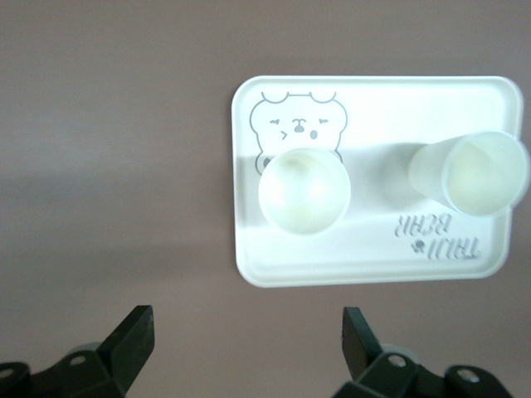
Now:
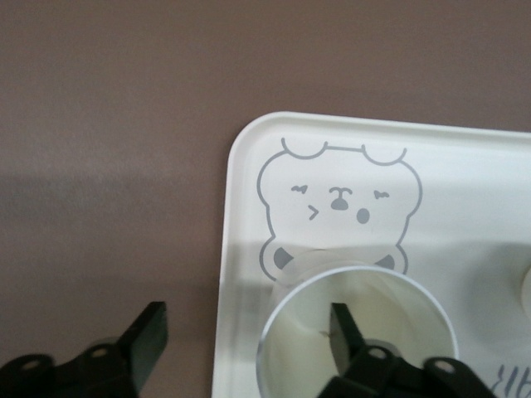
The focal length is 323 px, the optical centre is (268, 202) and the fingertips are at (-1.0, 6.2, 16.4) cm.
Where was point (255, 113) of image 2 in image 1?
[244, 77]
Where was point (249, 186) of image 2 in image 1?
[245, 123]
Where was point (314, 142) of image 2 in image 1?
[281, 92]
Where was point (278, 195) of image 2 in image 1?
[262, 126]
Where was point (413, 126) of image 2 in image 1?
[338, 77]
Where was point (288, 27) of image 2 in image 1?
[259, 21]
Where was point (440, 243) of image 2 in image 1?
[360, 146]
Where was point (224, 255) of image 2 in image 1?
[234, 164]
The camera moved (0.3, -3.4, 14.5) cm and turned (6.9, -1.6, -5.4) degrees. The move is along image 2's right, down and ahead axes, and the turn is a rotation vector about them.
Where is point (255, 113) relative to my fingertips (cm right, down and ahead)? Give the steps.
Match in image 1: (244, 77)
Lens distortion: small
Without the rotation = (244, 77) rotated by (-6.9, 1.6, 5.4) degrees = (263, 119)
Parallax in x = 263 - 255 = 8 px, too small to triangulate
Depth by eye: about 20.0 cm
Right of the camera = (x - centre x) * depth / focal length = (255 - 268) * 20.0 / 323 = -0.8 cm
Down from the camera = (y - centre y) * depth / focal length = (113 - 202) * 20.0 / 323 = -5.5 cm
Offset = (right, down, depth) - fingertips = (-0.8, -5.5, 20.0) - (-1.0, 6.2, 16.4) = (0.2, -11.7, 3.6) cm
Between the fingers? no
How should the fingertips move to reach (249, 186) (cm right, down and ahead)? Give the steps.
Match in image 1: (245, 123)
Lens distortion: small, but the point shifts too little to triangulate reliably
Depth by eye: about 19.8 cm
Right of the camera = (x - centre x) * depth / focal length = (249 - 268) * 19.8 / 323 = -1.2 cm
Down from the camera = (y - centre y) * depth / focal length = (186 - 202) * 19.8 / 323 = -1.0 cm
Offset = (right, down, depth) - fingertips = (-1.2, -1.0, 19.8) - (-1.0, 6.2, 16.4) = (-0.2, -7.2, 3.4) cm
Between the fingers? no
